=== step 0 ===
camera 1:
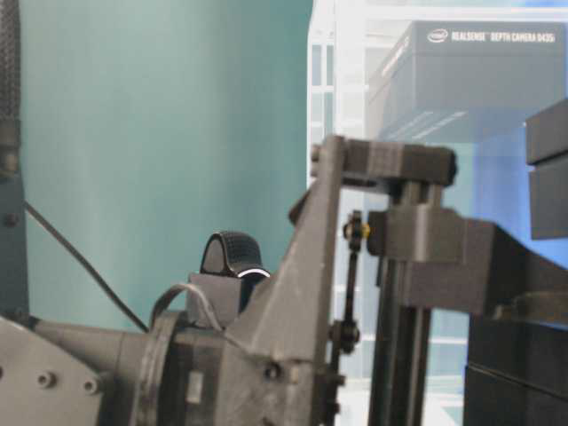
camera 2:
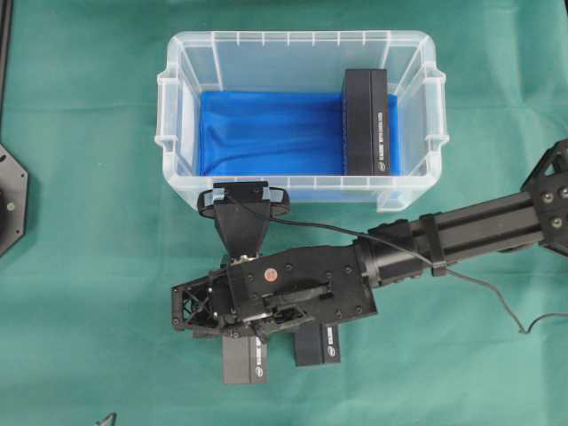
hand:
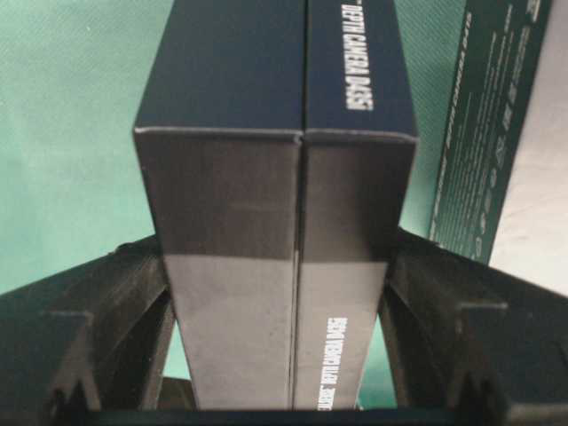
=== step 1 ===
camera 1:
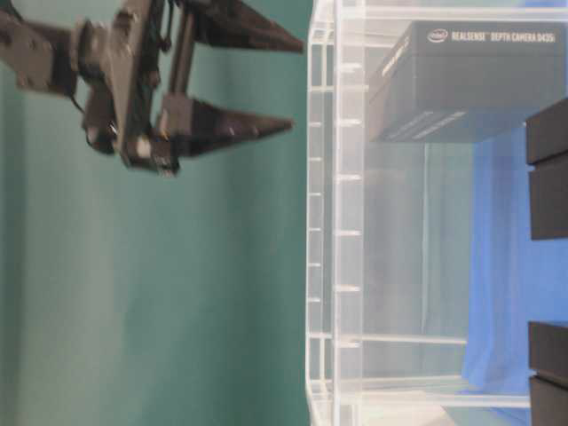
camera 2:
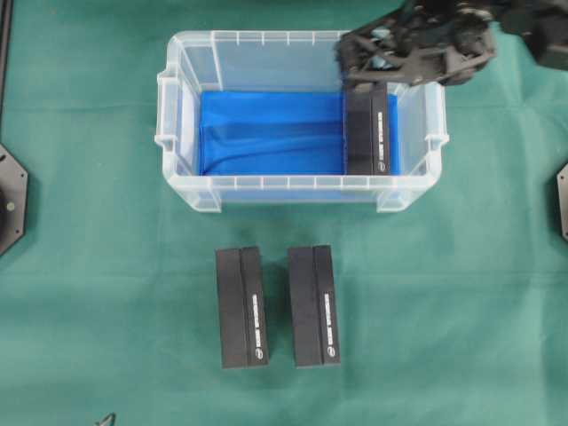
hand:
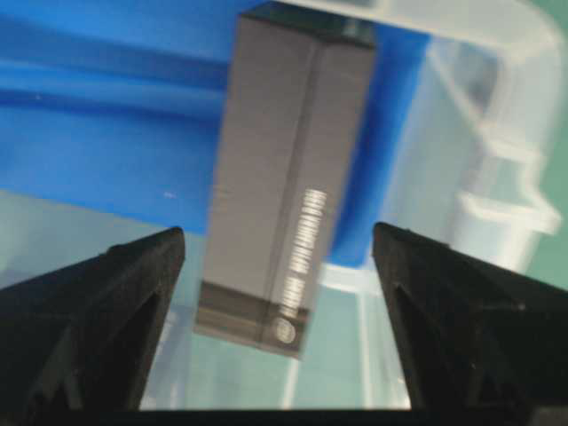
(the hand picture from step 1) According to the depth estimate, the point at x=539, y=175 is 33.4 centimetres from the camera.
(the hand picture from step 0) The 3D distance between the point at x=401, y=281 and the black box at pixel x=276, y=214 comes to 3.6 centimetres.
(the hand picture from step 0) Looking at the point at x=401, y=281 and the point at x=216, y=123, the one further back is the point at x=401, y=281.
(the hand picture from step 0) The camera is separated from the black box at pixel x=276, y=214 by 10.7 centimetres.
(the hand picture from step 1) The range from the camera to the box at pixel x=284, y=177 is 22.8 centimetres.
